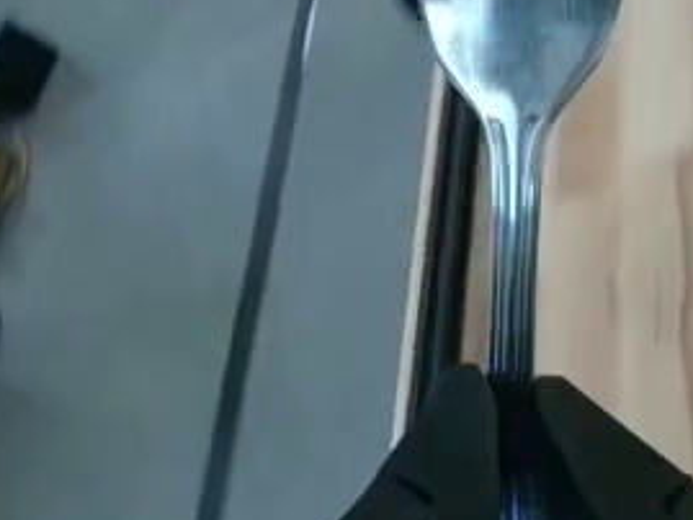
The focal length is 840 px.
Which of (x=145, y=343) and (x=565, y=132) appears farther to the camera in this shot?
(x=145, y=343)

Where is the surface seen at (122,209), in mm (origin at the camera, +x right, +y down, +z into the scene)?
(-635, -144, 2493)

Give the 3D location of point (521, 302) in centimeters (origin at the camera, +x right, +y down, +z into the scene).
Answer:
(2.2, 0.5, 10.2)

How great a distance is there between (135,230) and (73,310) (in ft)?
0.955

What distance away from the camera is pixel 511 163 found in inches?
4.15

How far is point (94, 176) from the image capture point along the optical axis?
8.743 ft

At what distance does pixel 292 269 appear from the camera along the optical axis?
6.309 feet

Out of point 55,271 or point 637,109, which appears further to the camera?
point 55,271

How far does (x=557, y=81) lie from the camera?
10.5 cm

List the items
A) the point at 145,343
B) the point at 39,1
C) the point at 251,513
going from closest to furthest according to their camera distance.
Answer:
the point at 251,513 < the point at 145,343 < the point at 39,1

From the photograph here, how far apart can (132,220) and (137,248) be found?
11.5 centimetres

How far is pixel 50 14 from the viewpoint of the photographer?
3.339 metres

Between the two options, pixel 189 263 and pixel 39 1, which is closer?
pixel 189 263

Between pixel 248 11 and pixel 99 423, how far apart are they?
3.971 ft

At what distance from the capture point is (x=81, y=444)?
2.191m

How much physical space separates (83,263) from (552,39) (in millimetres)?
2531

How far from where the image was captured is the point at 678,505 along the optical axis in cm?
6.8

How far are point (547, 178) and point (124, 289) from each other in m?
1.986

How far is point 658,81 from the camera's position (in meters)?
0.452

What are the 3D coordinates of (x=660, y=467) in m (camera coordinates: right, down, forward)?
(0.030, 0.020, 0.076)

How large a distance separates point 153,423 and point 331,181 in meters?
0.713

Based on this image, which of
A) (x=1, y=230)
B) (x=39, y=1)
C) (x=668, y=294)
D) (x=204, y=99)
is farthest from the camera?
(x=39, y=1)

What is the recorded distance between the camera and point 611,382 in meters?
0.402
